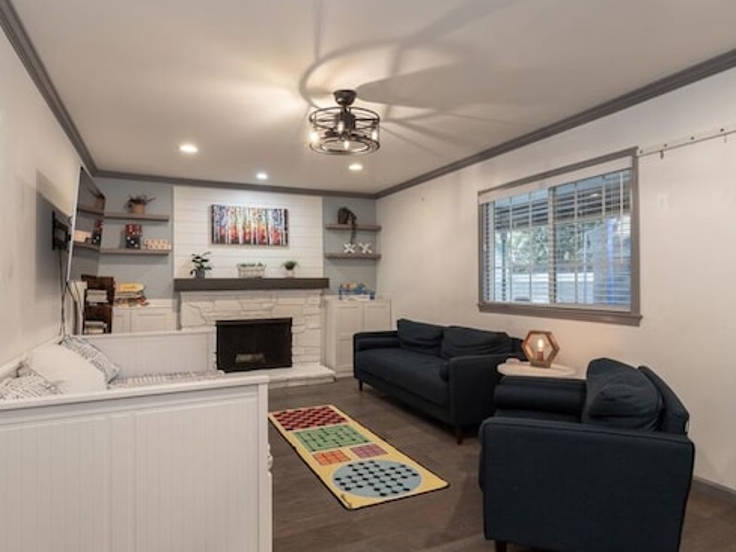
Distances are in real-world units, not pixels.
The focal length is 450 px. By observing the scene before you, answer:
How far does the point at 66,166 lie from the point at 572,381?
4153mm

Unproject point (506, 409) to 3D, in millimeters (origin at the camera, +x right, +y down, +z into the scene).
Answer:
(834, 806, 2694)

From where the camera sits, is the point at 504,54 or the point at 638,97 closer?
the point at 504,54

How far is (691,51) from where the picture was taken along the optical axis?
8.59 ft

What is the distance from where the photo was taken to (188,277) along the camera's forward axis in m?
5.76

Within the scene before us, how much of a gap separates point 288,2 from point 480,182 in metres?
3.04

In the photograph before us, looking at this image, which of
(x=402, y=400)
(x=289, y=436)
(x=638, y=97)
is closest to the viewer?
(x=638, y=97)

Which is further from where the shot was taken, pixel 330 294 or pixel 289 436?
pixel 330 294

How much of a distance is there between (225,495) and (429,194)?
14.6ft

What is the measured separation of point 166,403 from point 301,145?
317cm

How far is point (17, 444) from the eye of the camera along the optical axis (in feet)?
5.08

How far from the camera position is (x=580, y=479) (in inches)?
72.3

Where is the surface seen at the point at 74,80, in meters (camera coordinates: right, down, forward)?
(-1.90, -1.27, 2.98)

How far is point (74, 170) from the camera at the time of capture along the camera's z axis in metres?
4.09

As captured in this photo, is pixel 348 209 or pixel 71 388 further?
pixel 348 209

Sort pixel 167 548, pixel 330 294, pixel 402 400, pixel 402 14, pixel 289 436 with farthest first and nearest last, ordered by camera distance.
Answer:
pixel 330 294
pixel 402 400
pixel 289 436
pixel 402 14
pixel 167 548

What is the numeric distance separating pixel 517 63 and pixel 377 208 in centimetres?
425

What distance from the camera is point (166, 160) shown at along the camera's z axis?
4.90 meters

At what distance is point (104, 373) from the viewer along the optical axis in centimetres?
294

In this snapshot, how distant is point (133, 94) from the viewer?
10.5 ft

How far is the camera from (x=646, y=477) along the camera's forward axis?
1.74 metres

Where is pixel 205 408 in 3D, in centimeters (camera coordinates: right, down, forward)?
(-65, 53, 182)

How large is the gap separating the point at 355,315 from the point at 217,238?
6.89ft
